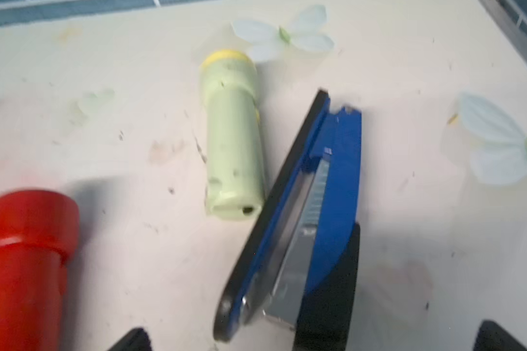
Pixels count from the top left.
### Relative to where the hand is now, is the pale green flashlight at (x=234, y=137) left or right? Answer in a sentence.
With the gripper as reference, the pale green flashlight at (x=234, y=137) sits to the left.

### How far the fingers are from the blue-black stapler at (x=302, y=226) in centimetres? Answer in a sentence.
Right now, the blue-black stapler at (x=302, y=226) is 8.2 centimetres from the gripper tips.

### How much approach distance remains between the fingertips and the pale green flashlight at (x=234, y=137) in centimetres? Answer in a sentence.
The pale green flashlight at (x=234, y=137) lies ahead of the gripper tips, along the gripper axis, by 13.2 centimetres.

